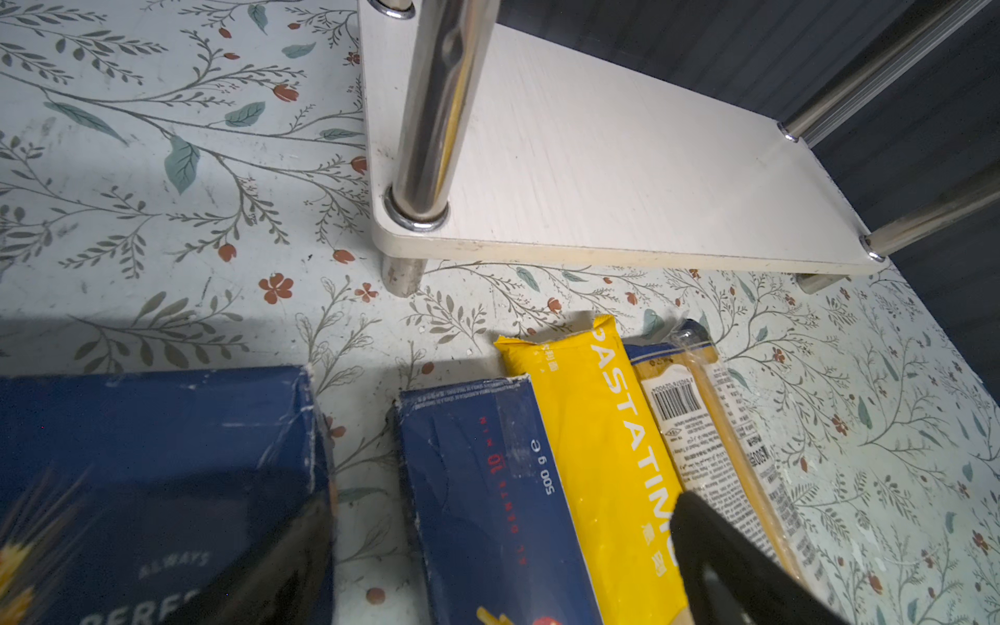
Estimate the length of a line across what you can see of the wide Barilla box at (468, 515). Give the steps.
True size ≈ 6.7 cm
Edge pixels: (415, 528), (563, 494)
Apparent size = √((563 − 415)² + (528 − 494)²) = 152 px
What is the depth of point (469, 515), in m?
0.14
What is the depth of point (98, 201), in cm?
17.6
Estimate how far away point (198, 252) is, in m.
0.18
